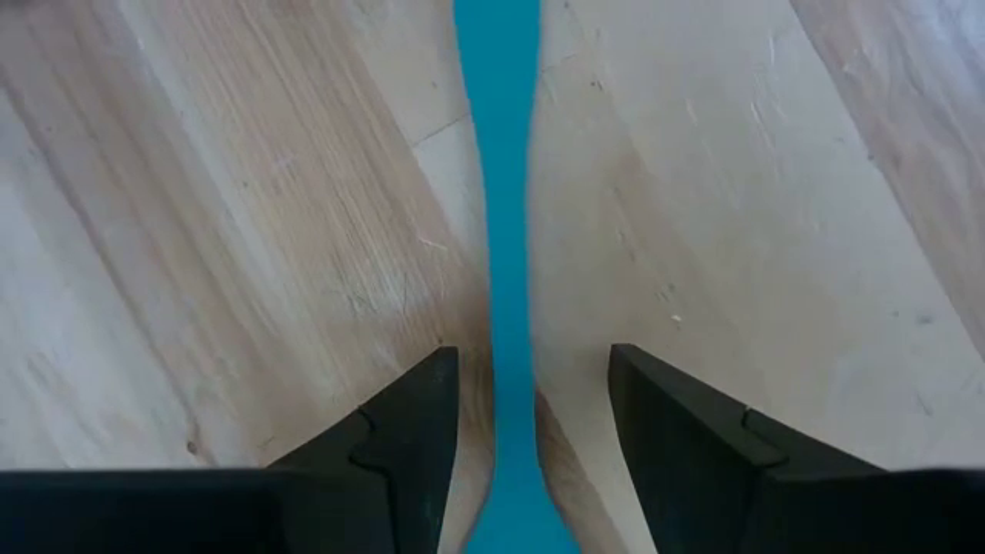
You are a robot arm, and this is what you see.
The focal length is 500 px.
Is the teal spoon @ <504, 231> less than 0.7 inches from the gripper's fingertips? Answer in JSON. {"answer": false}
